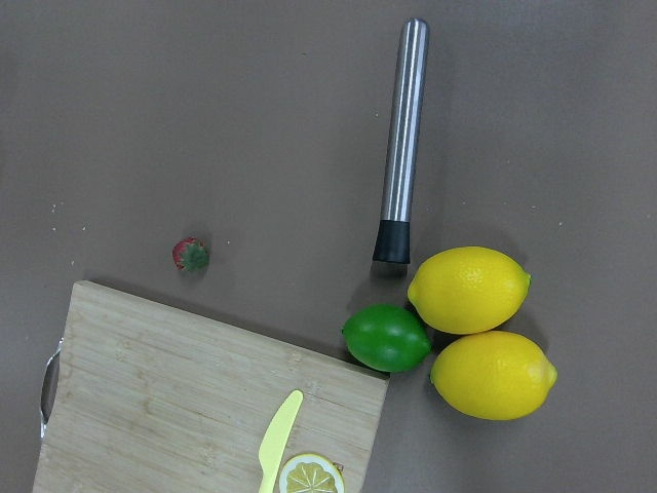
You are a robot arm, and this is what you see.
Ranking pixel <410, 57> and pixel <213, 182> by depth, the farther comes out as pixel <213, 182>.
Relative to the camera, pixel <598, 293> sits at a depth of 37.8 cm.
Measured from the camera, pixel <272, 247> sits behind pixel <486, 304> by 9.9 cm.
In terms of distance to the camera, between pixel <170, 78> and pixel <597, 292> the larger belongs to pixel <170, 78>.
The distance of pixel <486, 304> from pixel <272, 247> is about 20.0 cm.
